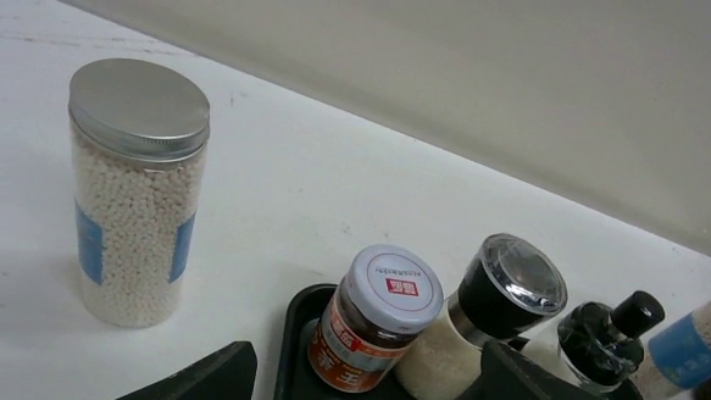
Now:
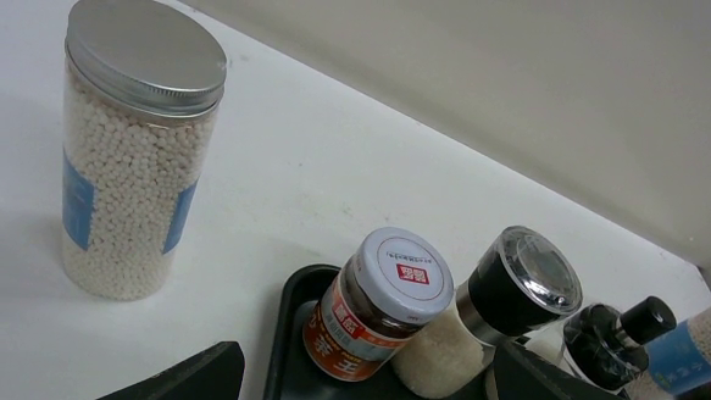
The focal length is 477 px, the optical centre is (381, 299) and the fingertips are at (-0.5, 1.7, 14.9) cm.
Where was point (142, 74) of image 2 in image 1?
[134, 128]
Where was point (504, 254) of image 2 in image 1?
[485, 261]
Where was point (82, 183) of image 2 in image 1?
[91, 225]
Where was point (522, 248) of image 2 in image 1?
[504, 254]
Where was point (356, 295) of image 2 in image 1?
[350, 311]
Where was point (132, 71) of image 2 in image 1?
[125, 126]
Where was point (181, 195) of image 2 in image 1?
[180, 229]
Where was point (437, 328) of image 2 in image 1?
[435, 336]
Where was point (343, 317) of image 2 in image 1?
[340, 332]
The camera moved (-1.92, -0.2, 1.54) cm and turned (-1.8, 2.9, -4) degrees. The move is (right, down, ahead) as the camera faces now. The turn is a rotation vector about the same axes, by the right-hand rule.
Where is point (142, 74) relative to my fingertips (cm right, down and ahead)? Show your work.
Same point in image 1: (134, 128)
Lens distortion: small
Without the rotation = (134, 128) rotated by (1.8, -2.9, 4) degrees = (113, 87)
Shift in x = 113 − 142 = -29 px
Pixels from centre = 113 − 381 = -268 px
Depth = (focal length × move right − pixels from centre × move ahead) / shift = (477 × (-1.92) − (-268) × 1.54) / (-29) = (-915.84 − (-412.72)) / (-29) = -503.12 / (-29) = 17.3 cm
Right of the camera ≈ -8.8 cm
Down from the camera ≈ -8.3 cm
From the fingertips = (right, down, depth) − fingertips = (-8.8, -8.3, 17.3) − (-0.5, 1.7, 14.9) = (-8.3, -10.0, 2.4) cm
If I closed now, would that point be between the fingertips? no
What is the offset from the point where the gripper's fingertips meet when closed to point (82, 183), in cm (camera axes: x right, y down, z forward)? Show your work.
Same point in image 1: (91, 225)
Lens distortion: small
Without the rotation = (91, 225) rotated by (1.8, -2.9, 4) degrees = (62, 185)
Shift in x = 62 − 82 = -20 px
Pixels from centre = 62 − 381 = -319 px
Depth = (focal length × move right − pixels from centre × move ahead) / shift = (477 × (-1.92) − (-319) × 1.54) / (-20) = (-915.84 − (-491.26)) / (-20) = -424.58 / (-20) = 21.2 cm
Right of the camera ≈ -13.5 cm
Down from the camera ≈ -5.2 cm
From the fingertips = (right, down, depth) − fingertips = (-13.5, -5.2, 21.2) − (-0.5, 1.7, 14.9) = (-13.0, -6.9, 6.3) cm
If I closed now, would that point be between the fingertips? no
